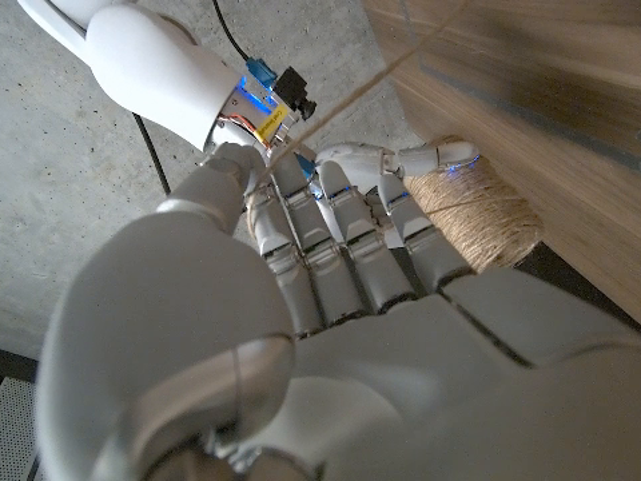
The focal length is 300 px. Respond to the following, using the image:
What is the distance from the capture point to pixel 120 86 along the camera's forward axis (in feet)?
0.740

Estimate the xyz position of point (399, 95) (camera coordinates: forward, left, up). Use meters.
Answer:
(0.844, -0.220, 0.370)

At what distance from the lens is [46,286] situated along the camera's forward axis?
0.927 metres

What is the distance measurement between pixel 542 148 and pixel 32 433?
62.12 inches

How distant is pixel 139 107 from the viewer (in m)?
0.237

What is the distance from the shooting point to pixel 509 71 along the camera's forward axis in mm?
384

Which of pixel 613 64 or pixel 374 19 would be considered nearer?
pixel 613 64

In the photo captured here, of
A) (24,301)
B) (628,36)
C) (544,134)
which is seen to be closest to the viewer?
(628,36)

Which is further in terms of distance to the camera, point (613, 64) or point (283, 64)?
point (283, 64)

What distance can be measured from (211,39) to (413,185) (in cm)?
64.9

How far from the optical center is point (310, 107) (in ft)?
0.913

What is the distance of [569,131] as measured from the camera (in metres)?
0.347

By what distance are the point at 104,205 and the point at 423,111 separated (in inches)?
35.04

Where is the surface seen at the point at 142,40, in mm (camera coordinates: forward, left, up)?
(215, 129, 132)

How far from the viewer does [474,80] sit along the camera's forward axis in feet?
1.526

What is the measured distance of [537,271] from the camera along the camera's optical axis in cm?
53.3

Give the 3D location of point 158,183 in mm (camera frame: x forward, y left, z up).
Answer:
(832, 459, 147)

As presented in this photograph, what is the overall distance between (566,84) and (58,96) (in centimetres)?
92.4

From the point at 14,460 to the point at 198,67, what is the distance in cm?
134.8

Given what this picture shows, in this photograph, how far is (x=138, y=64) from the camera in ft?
0.718

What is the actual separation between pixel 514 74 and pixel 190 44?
0.374 m

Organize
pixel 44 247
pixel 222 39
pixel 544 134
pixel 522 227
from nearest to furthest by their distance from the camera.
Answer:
pixel 522 227, pixel 544 134, pixel 222 39, pixel 44 247
